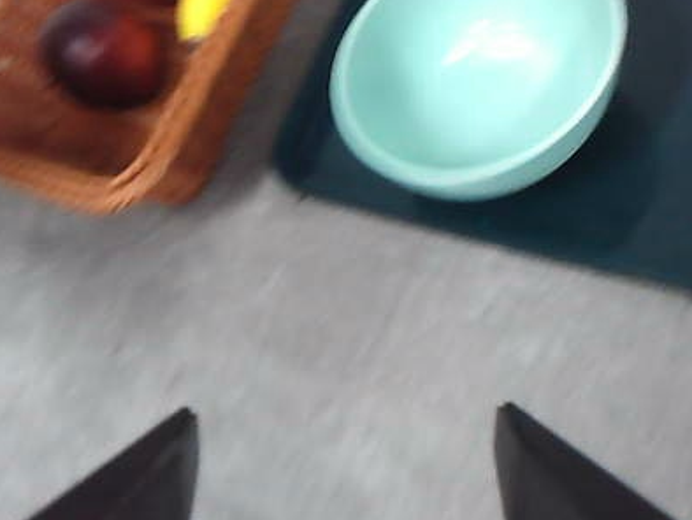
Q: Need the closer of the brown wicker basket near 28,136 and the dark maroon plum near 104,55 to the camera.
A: The dark maroon plum
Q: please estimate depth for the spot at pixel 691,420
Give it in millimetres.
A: 293 millimetres
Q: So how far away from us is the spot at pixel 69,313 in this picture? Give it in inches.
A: 17.5 inches
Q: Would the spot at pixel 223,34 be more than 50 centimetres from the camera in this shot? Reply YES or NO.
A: NO
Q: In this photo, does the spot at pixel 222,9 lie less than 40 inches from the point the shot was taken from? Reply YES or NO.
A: YES
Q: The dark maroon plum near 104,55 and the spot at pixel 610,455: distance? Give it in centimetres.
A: 32.3 centimetres
